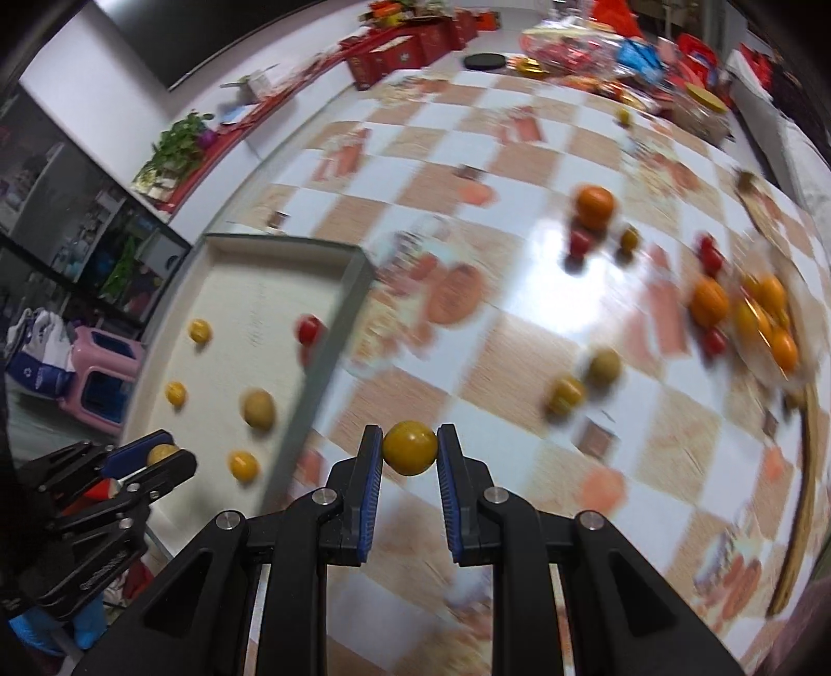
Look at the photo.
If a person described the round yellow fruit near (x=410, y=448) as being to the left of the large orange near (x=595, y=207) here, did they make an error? No.
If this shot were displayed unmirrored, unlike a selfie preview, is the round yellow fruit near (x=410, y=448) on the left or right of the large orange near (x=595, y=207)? Left.
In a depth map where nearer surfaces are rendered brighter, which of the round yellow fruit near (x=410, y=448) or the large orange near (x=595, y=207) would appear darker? The large orange.
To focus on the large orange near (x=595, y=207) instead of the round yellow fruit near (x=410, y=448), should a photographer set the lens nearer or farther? Farther.
